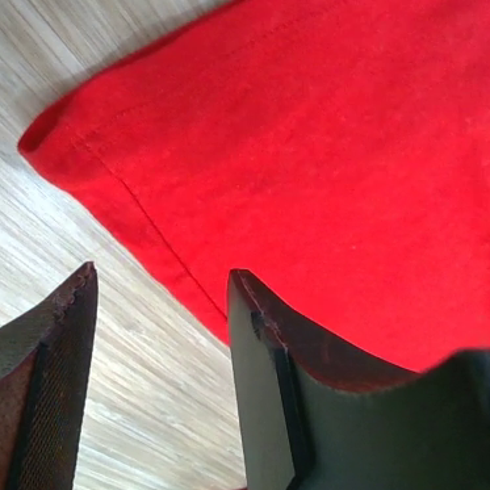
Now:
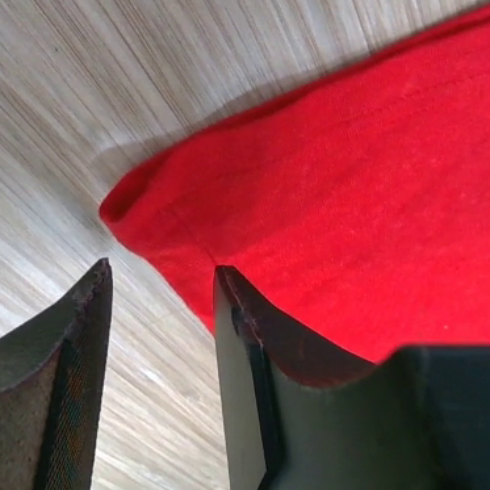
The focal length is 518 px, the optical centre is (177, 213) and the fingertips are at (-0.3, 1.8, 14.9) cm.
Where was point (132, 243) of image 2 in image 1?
[53, 178]
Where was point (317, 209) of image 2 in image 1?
[215, 138]
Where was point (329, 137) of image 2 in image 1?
[213, 70]
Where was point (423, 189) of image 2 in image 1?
[307, 115]
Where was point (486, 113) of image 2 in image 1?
[347, 42]
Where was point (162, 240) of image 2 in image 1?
[80, 173]
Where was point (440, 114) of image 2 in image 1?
[307, 45]
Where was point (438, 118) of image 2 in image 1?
[306, 49]
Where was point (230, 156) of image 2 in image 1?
[129, 92]
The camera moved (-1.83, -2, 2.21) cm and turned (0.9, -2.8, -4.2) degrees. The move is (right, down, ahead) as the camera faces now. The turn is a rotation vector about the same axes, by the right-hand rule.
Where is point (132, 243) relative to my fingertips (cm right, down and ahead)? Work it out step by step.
Match in image 1: (53, 178)
Lens distortion: small
Without the rotation = (53, 178) rotated by (-0.9, 2.8, 4.2) degrees = (82, 179)
Disparity in y = 179 - 243 = -64 px
Pixels from centre = 179 - 213 = -34 px
Depth = (focal length * move down - pixels from centre * move ahead) / disparity = (518 * (-2) - (-34) * 2.21) / (-64) = (-1036 - (-75.14)) / (-64) = -960.86 / (-64) = 15.0 cm
Right of the camera = (x - centre x) * depth / focal length = (132 - 177) * 15.0 / 518 = -1.3 cm
Down from the camera = (y - centre y) * depth / focal length = (243 - 213) * 15.0 / 518 = 0.9 cm
From the fingertips = (right, down, depth) - fingertips = (-1.3, 0.9, 15.0) - (-0.3, 1.8, 14.9) = (-1.0, -0.9, 0.1) cm
Is that point where the fingertips would close? maybe
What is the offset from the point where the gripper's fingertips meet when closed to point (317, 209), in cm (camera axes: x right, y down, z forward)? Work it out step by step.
Match in image 1: (215, 138)
Lens distortion: small
Without the rotation = (215, 138) rotated by (-0.9, 2.8, 4.2) degrees = (246, 150)
Disparity in x = 246 - 317 = -71 px
Pixels from centre = 246 - 177 = 69 px
Depth = (focal length * move right - pixels from centre * move ahead) / disparity = (518 * (-1.83) - 69 * 2.21) / (-71) = (-947.94 - 152.49) / (-71) = -1100.43 / (-71) = 15.5 cm
Right of the camera = (x - centre x) * depth / focal length = (317 - 177) * 15.5 / 518 = 4.2 cm
Down from the camera = (y - centre y) * depth / focal length = (209 - 213) * 15.5 / 518 = -0.1 cm
From the fingertips = (right, down, depth) - fingertips = (4.2, -0.1, 15.5) - (-0.3, 1.8, 14.9) = (4.5, -1.9, 0.6) cm
Is that point where the fingertips would close? no
